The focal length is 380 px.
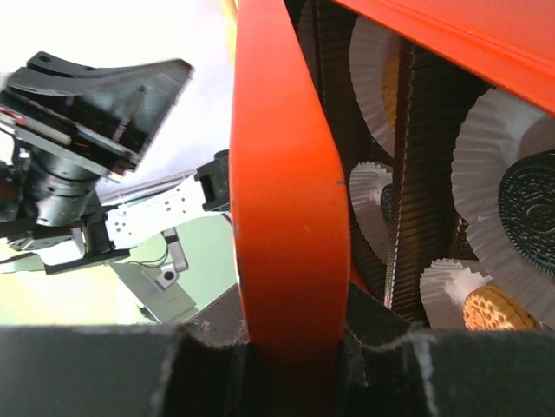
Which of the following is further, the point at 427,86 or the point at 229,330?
the point at 427,86

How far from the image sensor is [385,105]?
26.1cm

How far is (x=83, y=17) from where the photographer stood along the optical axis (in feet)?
2.115

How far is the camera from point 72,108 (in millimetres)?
290

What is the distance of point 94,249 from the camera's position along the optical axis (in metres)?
0.623

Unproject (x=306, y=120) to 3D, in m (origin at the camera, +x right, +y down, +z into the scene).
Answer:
(0.005, -0.015, 0.064)

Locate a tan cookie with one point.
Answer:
[494, 309]

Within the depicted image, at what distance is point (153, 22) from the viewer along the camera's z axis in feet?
2.233

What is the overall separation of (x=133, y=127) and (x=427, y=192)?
0.230 meters

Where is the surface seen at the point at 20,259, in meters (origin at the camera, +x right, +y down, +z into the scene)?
(-0.510, 0.101, 0.770)

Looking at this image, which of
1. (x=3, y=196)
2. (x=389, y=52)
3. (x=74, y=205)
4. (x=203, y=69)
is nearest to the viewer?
(x=389, y=52)

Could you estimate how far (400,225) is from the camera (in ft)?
0.770

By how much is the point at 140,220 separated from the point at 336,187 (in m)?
0.591

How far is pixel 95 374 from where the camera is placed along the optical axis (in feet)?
0.104

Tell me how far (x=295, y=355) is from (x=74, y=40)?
0.763 meters

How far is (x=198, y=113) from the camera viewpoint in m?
0.835

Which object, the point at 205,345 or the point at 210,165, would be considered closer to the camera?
the point at 205,345
